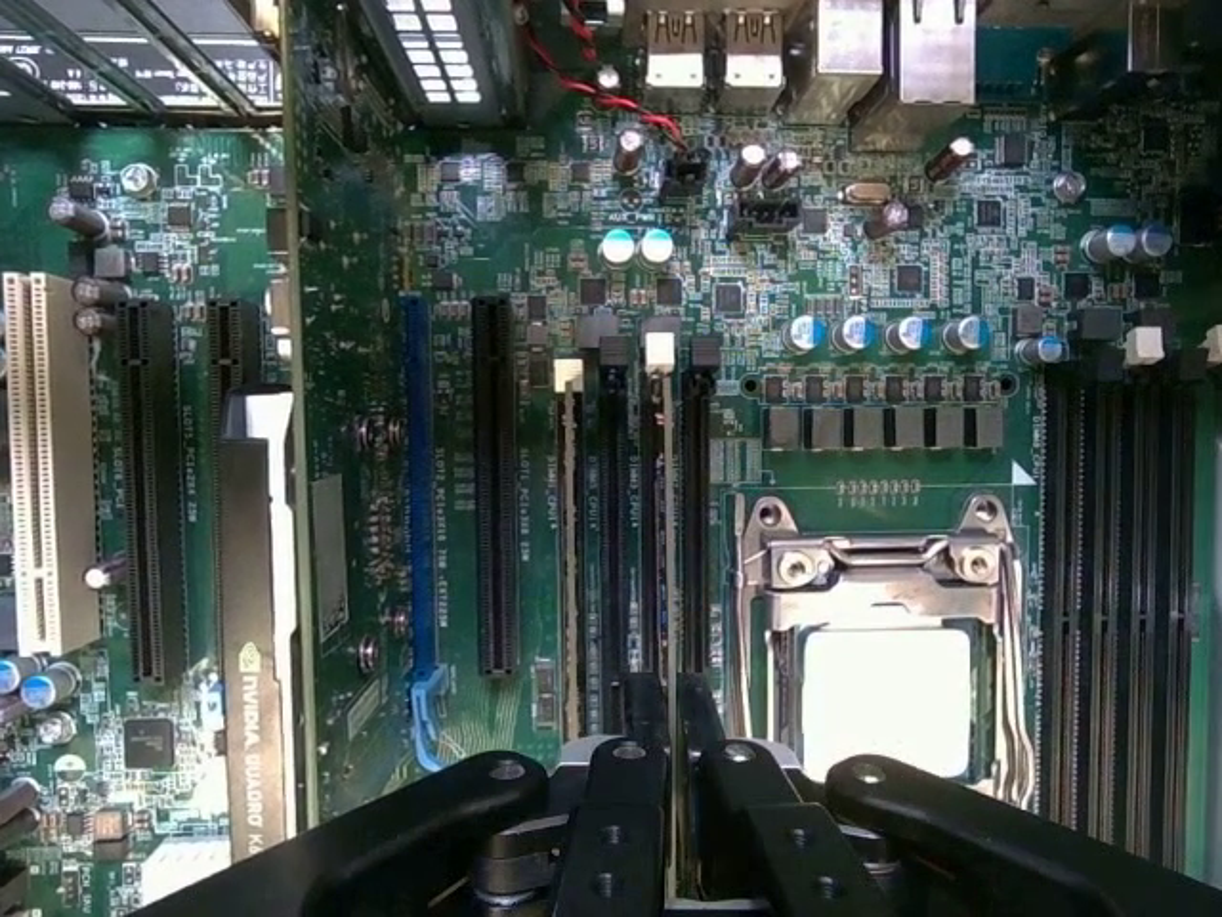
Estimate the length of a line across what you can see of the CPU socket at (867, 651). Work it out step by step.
Real size ≈ 7.4 cm
Opposite edges: (737, 654), (1023, 649)
Size in pixels = sqrt((1023 - 737)^2 + (654 - 649)^2) = 286 px
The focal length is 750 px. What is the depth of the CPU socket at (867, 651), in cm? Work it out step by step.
Depth = focal length * real size / size in pixels = 750 * 7.4 / 286 = 19.4 cm
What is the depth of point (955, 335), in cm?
18.3
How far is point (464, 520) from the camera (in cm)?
18.5
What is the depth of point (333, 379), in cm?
12.5
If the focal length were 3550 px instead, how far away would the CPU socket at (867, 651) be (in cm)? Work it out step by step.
Depth = focal length * real size / size in pixels = 3550 * 7.4 / 286 = 91.9 cm
